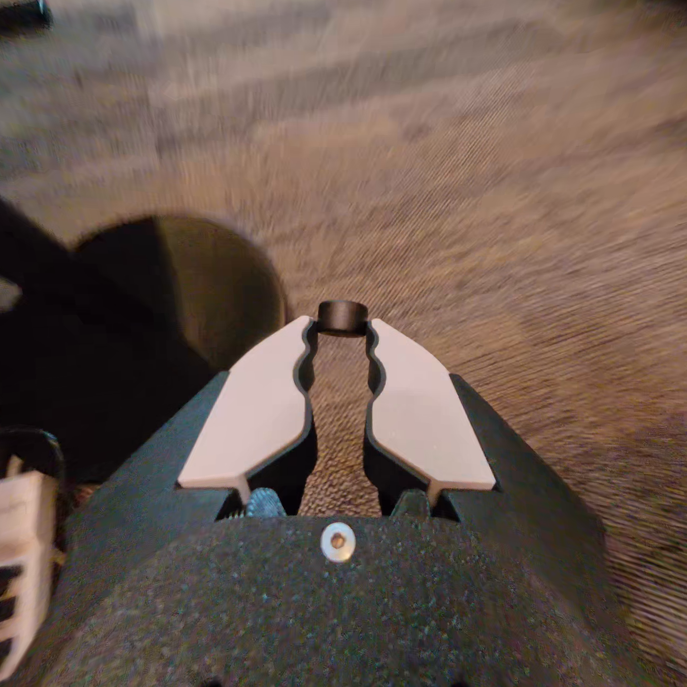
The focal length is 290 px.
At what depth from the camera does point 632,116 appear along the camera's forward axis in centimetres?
60.8

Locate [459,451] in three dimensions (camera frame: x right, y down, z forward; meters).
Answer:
(0.028, 0.026, 0.069)

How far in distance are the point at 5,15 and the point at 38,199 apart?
707mm

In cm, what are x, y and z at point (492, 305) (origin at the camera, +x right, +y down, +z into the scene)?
(23.6, -6.0, 45.6)

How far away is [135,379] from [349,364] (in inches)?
10.62

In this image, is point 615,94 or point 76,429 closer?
point 76,429

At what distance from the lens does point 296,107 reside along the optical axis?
0.640 m

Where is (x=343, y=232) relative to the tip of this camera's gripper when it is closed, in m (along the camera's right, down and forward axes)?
(0.002, -0.189, 0.369)

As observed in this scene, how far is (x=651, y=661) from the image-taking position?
0.995ft

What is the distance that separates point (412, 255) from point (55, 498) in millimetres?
585

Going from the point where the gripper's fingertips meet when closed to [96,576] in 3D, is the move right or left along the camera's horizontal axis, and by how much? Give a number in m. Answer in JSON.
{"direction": "left", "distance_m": 0.039}

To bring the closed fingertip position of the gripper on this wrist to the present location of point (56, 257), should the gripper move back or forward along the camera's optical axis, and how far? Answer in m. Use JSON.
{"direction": "forward", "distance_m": 0.097}

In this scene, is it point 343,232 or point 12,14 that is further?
point 12,14

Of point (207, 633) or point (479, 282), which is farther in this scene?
point (479, 282)

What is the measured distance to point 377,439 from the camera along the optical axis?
7.2cm

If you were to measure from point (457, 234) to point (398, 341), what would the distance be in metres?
0.475

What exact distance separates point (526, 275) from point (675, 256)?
25.8 cm

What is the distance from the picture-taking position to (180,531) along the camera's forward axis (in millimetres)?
53

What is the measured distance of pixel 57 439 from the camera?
31.8 cm

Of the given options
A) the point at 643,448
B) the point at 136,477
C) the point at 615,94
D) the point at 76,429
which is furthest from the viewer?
the point at 615,94

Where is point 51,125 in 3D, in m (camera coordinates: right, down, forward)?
(-0.640, -0.478, 0.632)

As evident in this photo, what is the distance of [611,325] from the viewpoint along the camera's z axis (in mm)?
440

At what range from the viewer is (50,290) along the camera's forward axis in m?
0.249

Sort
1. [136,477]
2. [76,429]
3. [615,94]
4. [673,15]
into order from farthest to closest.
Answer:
[673,15] > [615,94] > [76,429] > [136,477]

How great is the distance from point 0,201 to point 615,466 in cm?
66.9

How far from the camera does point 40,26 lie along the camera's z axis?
2.573 feet

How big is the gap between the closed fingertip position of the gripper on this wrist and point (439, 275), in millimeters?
385
